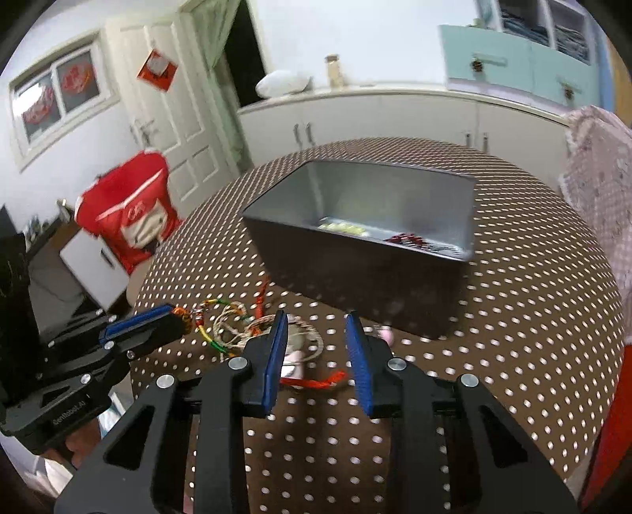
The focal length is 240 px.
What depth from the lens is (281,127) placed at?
1.056 m

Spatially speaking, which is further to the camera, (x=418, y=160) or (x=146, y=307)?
(x=418, y=160)

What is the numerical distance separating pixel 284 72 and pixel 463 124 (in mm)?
1023

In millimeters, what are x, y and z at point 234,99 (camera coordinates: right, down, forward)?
(-828, -1628, 2023)

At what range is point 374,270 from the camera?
0.395 feet

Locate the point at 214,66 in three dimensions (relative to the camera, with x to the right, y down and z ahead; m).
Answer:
(-0.931, -1.766, 1.589)

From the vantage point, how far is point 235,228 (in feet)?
0.895

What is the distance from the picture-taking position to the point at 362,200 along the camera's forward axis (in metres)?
0.206

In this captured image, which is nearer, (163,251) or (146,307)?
(146,307)

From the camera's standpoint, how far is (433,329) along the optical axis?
0.126 metres

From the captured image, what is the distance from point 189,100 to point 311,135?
1.372m

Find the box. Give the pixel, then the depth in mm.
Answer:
(367, 253), 115 mm

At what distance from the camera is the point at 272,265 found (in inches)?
6.88

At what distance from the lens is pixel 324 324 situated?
15.9 cm

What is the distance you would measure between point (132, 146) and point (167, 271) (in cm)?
162.9

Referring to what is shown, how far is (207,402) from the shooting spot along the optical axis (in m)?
0.056

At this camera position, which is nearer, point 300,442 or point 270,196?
point 300,442

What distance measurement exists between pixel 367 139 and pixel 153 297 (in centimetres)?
43.8

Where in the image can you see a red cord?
(311, 382)
